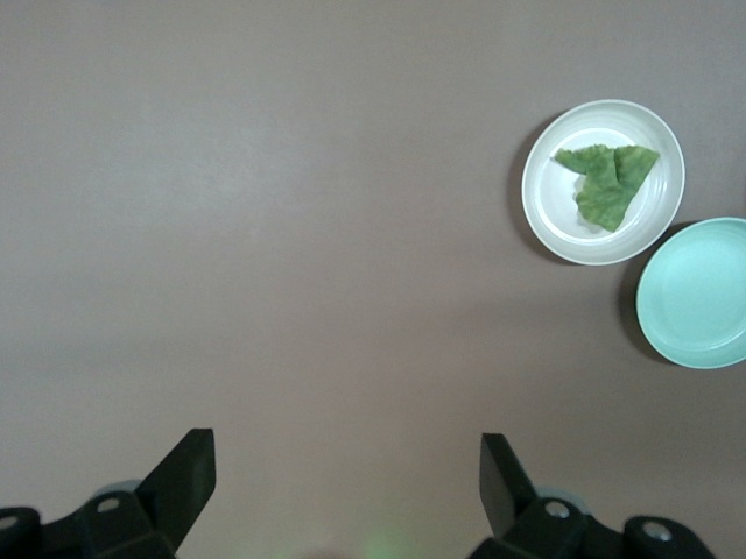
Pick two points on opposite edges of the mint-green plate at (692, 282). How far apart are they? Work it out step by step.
True size ≈ 18.6 cm
Opposite edges: (691, 226), (691, 366)
Size in pixels = 366 − 226 = 140 px
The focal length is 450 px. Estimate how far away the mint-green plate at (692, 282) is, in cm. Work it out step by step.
Distance = focal length × true size ÷ size in pixels = 450 × 18.6 ÷ 140 = 59.8 cm
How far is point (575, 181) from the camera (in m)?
0.566
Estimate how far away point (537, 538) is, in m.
0.093
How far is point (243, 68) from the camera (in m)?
0.552
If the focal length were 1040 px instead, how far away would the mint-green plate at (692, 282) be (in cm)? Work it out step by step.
Distance = focal length × true size ÷ size in pixels = 1040 × 18.6 ÷ 140 = 138.2 cm
